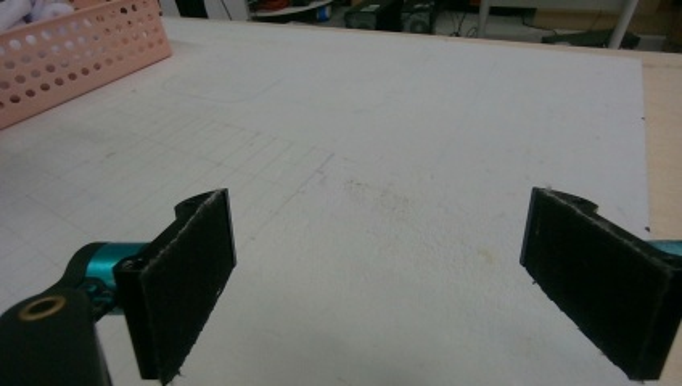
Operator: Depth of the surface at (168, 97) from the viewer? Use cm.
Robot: ~38.7 cm
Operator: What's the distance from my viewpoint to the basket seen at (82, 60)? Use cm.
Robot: ~40.3 cm
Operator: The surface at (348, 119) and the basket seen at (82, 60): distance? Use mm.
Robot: ~333 mm
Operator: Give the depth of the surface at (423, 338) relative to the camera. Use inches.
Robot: ~6.1 in
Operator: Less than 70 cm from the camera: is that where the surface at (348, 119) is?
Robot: yes
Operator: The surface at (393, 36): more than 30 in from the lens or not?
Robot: no
